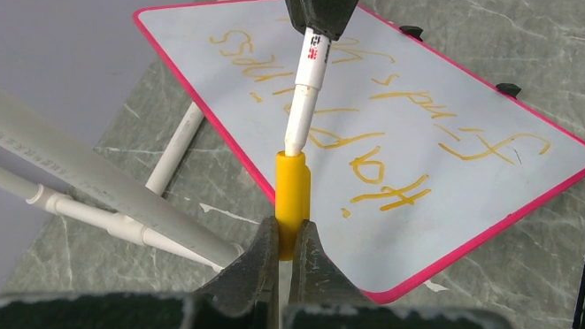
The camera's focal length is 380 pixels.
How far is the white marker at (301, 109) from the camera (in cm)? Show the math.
Real size ≈ 4.3 cm
Opposite edges: (292, 156), (318, 34)
Apparent size = √((318 − 292)² + (156 − 34)²) = 125 px
Distance = focal length × real size ÷ apparent size = 380 × 4.3 ÷ 125 = 13.1 cm
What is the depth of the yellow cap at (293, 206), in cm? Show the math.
Real size ≈ 1.3 cm
Opposite edges: (275, 206), (309, 206)
Apparent size = 309 − 275 = 34 px
Distance = focal length × real size ÷ apparent size = 380 × 1.3 ÷ 34 = 14.5 cm
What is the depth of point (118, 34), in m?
0.65
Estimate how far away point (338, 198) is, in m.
0.26
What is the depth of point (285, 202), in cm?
14.1
